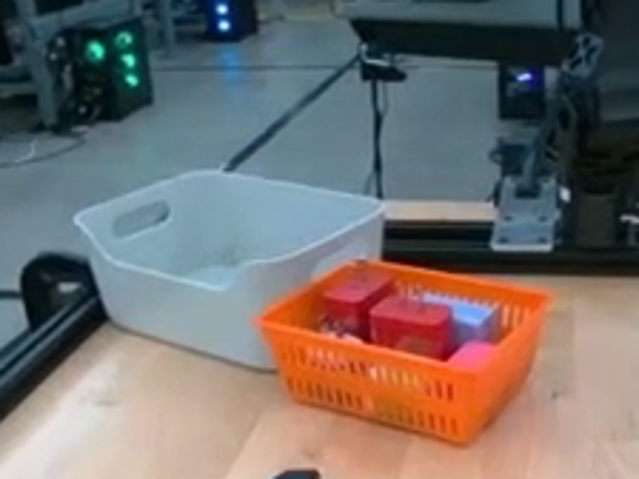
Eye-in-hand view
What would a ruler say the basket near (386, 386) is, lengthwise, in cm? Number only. 16.3
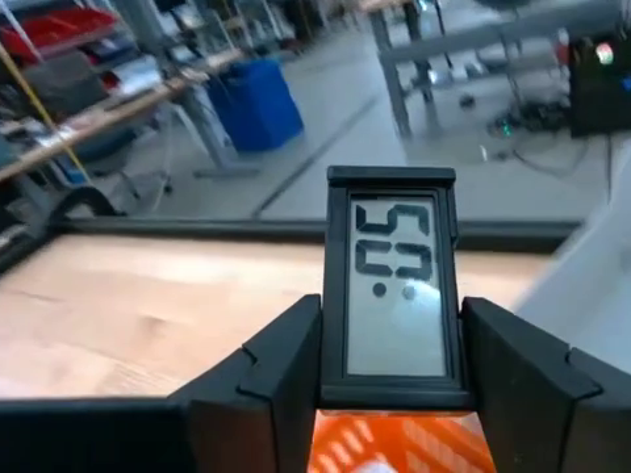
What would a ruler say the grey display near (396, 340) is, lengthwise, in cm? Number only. 4.2
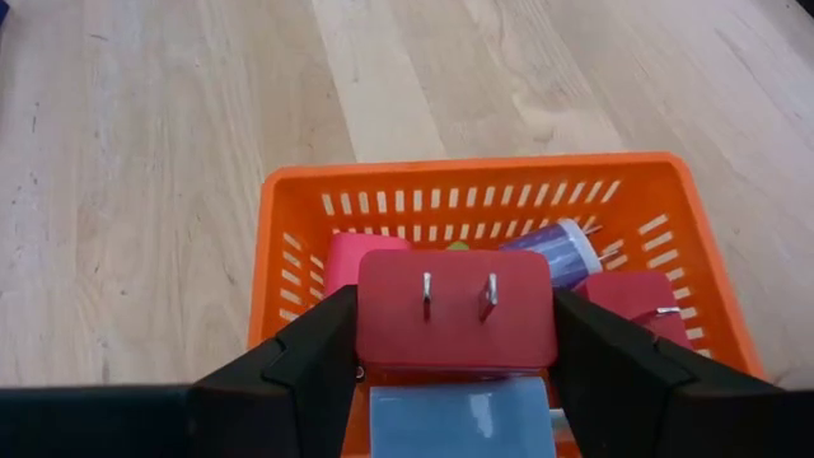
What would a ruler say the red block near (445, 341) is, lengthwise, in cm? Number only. 4.3
